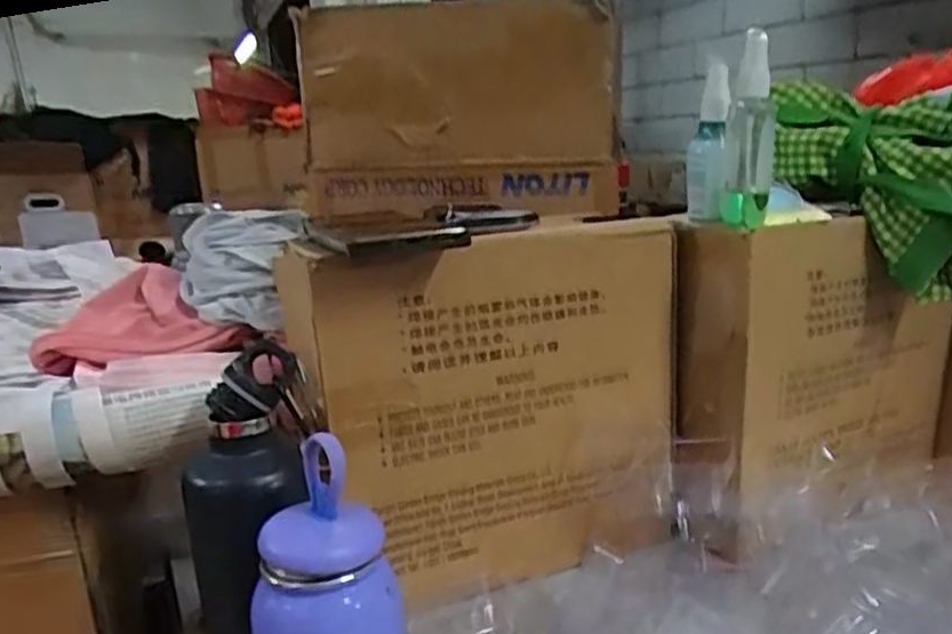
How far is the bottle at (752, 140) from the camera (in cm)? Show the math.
Edges: (754, 26), (744, 229)
Real size ≈ 14.8 cm
Apparent size = √((754 − 744)² + (229 − 26)²) = 203 px
Focal length ≈ 770 px
Distance = focal length × real size ÷ apparent size = 770 × 14.8 ÷ 203 = 56.1 cm
